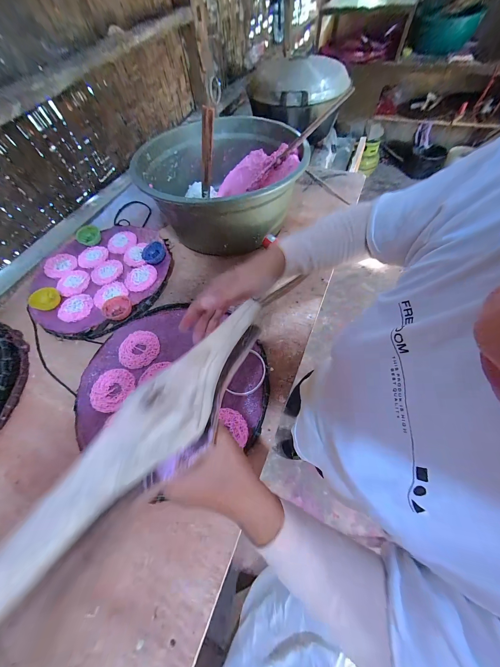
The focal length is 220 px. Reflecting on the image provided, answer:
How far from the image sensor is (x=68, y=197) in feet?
2.463

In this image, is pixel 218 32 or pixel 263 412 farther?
pixel 218 32

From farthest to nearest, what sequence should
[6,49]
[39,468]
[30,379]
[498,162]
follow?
[6,49], [30,379], [39,468], [498,162]

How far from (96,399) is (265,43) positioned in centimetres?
209.1

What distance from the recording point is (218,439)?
20.4 cm

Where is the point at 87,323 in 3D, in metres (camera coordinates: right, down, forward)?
(-0.369, -0.023, 0.507)

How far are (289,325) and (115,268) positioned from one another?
1.551 feet

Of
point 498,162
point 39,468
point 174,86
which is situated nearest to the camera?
point 498,162

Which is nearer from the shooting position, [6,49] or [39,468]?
[39,468]

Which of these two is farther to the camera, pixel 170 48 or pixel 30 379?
pixel 170 48

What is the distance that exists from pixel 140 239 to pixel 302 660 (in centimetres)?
129.4

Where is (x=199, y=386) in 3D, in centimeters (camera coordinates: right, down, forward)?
(-4.0, 4.2, 17.7)

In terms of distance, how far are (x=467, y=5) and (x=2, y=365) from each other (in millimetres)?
3124

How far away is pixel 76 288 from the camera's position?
22.09 inches

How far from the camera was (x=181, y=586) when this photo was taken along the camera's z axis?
0.972ft

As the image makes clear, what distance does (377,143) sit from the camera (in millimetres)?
2002

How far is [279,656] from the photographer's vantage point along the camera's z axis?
2.106 ft

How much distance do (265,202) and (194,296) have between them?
0.854 ft

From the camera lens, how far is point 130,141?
0.884 metres

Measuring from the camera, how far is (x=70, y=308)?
528 millimetres

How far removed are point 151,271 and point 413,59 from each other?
2464 mm

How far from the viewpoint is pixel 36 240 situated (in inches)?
28.22

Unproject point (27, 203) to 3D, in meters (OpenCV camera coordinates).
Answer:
(-0.671, -0.392, 0.675)
